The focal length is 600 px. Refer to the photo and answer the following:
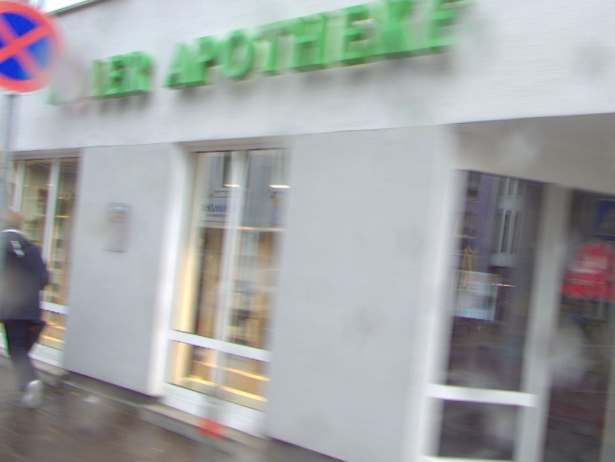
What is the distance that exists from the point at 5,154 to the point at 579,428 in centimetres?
737

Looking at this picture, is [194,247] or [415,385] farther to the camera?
[194,247]

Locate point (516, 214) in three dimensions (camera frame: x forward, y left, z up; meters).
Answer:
(8.71, -3.11, 0.25)

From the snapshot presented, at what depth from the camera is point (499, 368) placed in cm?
707

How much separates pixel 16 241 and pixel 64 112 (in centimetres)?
174

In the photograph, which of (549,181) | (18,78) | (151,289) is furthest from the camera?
(151,289)

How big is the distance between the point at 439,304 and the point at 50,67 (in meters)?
2.97

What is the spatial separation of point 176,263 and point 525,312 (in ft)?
12.8

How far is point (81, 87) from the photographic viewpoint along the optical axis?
6611 mm

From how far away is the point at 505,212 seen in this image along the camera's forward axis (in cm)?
877

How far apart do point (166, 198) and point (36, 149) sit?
247 cm

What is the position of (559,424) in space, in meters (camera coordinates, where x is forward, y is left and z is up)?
(6.12, -2.74, -2.02)

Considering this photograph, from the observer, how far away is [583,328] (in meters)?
6.33

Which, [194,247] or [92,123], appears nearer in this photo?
[194,247]

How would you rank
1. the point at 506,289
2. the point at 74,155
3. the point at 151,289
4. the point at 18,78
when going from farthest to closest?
the point at 506,289 > the point at 74,155 > the point at 151,289 > the point at 18,78

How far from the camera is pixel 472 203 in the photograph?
28.8 ft

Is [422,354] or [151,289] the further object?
[151,289]

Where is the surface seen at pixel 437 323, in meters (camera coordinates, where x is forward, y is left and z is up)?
(3.81, -0.85, -0.58)

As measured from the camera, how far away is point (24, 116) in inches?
294

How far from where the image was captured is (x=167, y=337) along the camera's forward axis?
5.63 m

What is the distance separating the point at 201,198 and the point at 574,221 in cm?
523

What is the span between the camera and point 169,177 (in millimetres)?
5639

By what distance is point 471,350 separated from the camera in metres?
7.54
